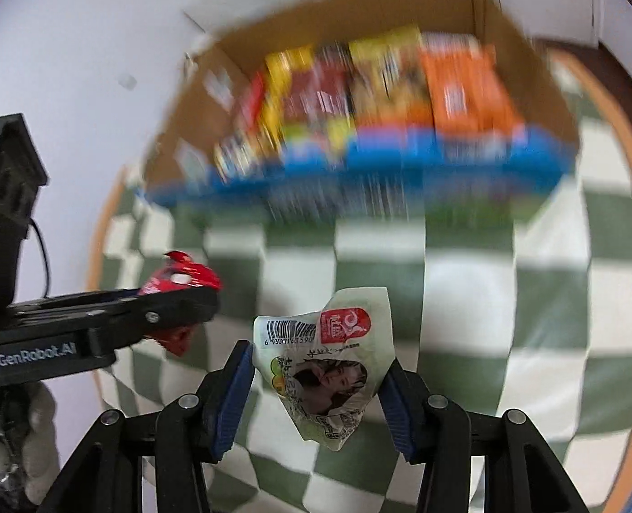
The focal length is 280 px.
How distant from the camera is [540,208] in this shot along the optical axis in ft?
0.496

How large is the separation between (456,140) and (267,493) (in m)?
0.401

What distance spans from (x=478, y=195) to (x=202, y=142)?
0.917ft

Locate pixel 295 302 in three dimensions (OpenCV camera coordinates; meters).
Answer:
(-0.019, 0.044, 0.264)

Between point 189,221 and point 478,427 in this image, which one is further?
point 189,221

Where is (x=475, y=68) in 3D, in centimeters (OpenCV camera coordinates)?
(13.7, -16.5, 17.1)

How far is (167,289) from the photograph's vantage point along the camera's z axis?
12.9 centimetres

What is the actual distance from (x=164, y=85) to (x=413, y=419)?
157.9cm

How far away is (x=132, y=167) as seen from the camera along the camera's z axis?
1.585 feet

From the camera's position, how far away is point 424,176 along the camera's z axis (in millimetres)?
143

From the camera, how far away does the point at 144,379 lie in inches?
13.38

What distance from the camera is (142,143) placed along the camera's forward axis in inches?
39.66

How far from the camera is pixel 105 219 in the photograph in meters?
0.484

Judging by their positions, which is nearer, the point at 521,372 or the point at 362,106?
the point at 521,372

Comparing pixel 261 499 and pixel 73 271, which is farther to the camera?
pixel 73 271

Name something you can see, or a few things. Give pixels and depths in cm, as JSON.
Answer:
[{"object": "pale green snack pouch", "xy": [328, 366], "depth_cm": 9.7}]

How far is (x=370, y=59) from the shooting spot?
251 millimetres

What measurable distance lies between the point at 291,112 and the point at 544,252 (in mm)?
273
